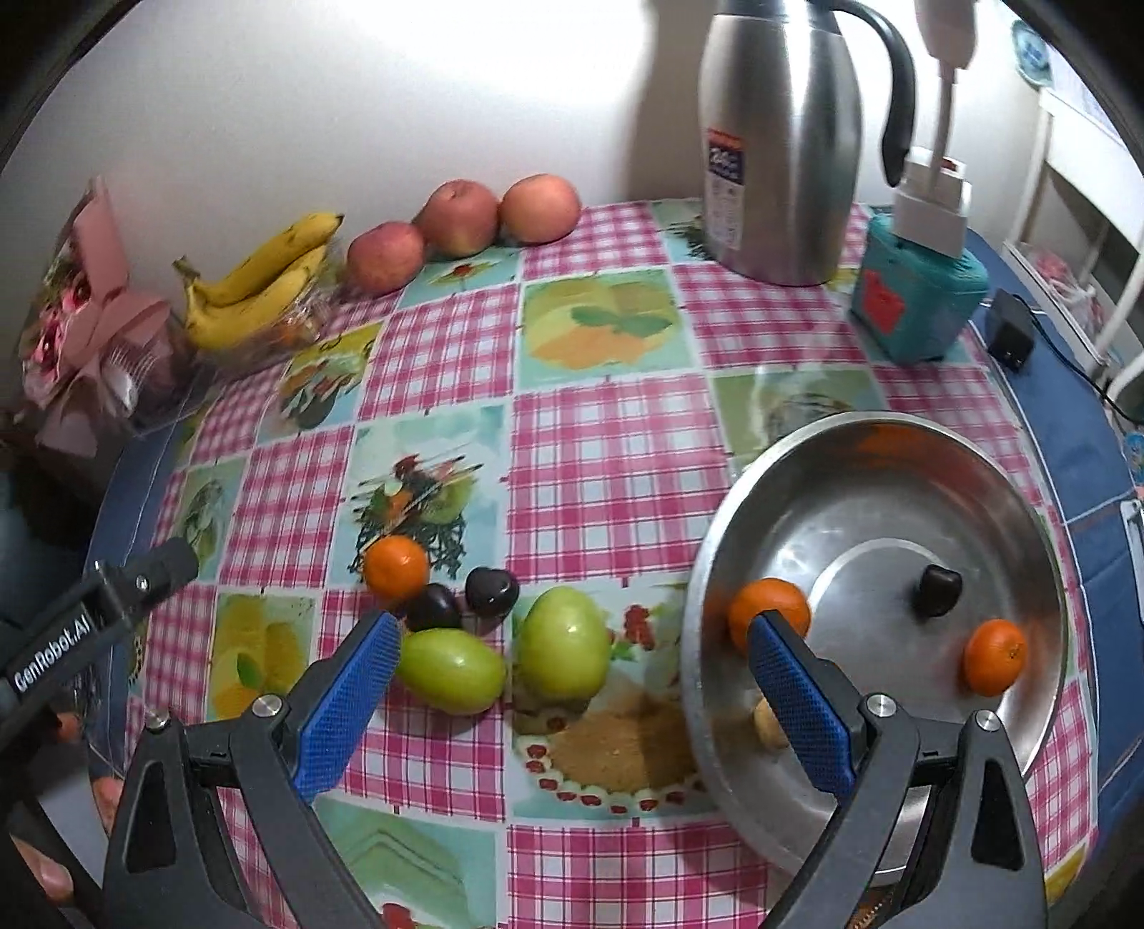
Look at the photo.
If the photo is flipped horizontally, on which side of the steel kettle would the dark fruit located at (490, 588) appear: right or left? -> Right.
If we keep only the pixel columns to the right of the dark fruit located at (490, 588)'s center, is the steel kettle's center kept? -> Yes.
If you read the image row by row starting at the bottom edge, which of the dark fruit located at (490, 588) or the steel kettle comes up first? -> The dark fruit.
